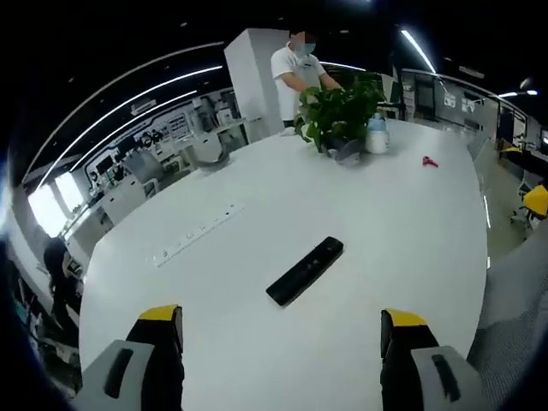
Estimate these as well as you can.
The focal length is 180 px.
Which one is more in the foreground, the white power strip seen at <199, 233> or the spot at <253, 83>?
the white power strip seen at <199, 233>
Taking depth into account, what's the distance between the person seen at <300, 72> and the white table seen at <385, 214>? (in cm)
135.3 centimetres
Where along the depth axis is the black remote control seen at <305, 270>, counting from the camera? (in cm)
27.6 centimetres
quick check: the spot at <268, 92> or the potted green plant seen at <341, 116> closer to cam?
the potted green plant seen at <341, 116>
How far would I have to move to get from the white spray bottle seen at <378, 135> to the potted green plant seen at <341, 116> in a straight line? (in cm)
15.5 centimetres
